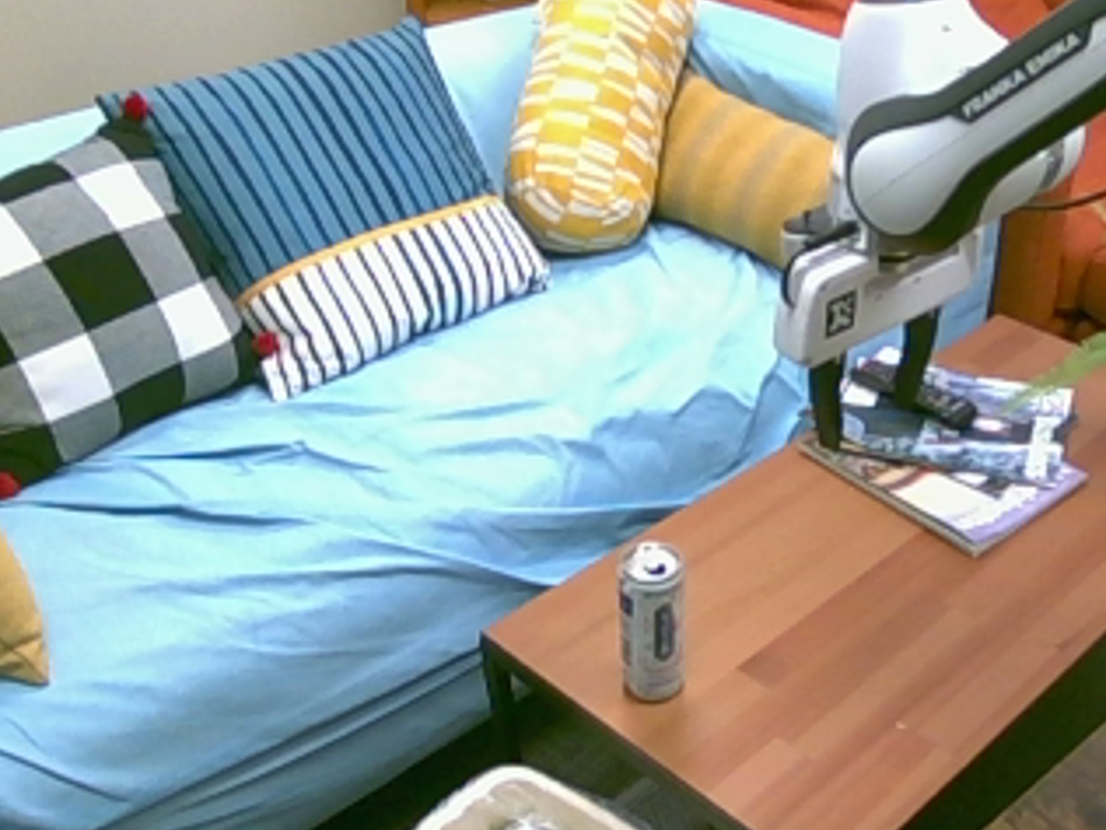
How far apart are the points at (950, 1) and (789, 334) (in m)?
0.25
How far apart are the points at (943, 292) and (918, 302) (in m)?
0.03
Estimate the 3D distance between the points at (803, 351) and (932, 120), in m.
0.23
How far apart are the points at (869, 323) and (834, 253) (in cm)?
6.9
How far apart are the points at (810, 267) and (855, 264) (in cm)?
3.6
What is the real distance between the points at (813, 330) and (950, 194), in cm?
19.5
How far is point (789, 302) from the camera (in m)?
0.99
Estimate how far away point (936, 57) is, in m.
0.92
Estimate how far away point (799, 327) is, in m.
0.99
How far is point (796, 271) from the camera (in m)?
0.98
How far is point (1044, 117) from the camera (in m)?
0.78
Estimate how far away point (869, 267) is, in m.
1.01
